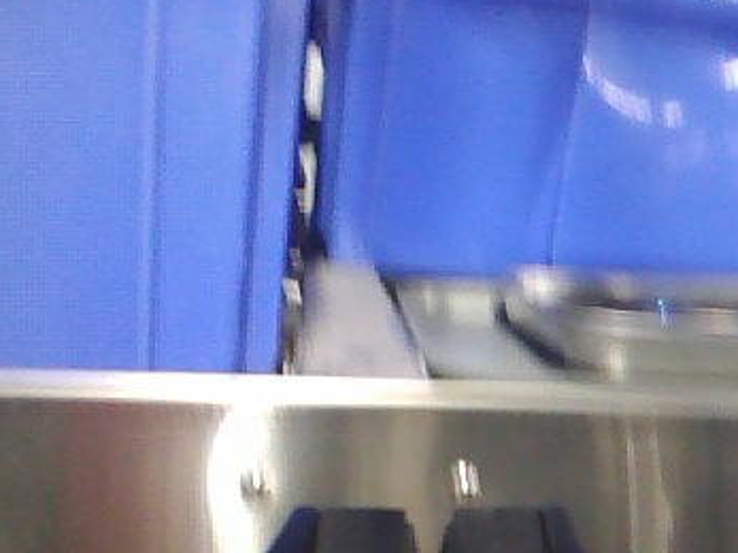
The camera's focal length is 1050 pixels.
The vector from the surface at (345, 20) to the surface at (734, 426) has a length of 32.2 cm.
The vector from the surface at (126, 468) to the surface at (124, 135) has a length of 9.6 cm.
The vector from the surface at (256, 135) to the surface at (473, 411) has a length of 10.5 cm.
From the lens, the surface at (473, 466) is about 29.1 cm away.
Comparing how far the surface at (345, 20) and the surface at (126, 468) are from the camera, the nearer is the surface at (126, 468).
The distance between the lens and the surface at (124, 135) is 30.6 cm.
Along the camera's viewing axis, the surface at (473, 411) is 28.9 cm out.
